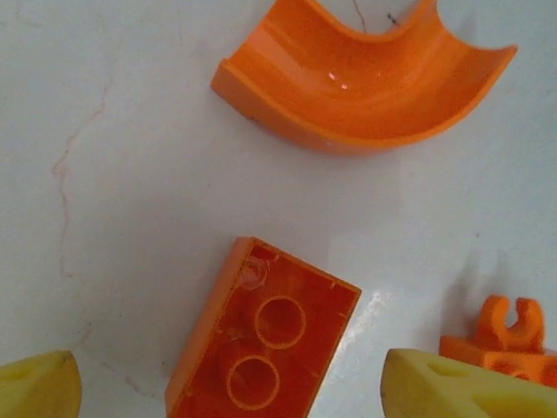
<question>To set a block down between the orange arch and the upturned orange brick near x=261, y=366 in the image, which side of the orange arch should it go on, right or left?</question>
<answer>Left</answer>
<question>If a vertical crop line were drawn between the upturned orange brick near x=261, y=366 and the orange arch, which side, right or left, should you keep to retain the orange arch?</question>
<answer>Right</answer>
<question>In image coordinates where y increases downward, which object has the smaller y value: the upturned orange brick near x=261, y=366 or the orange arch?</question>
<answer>The orange arch</answer>
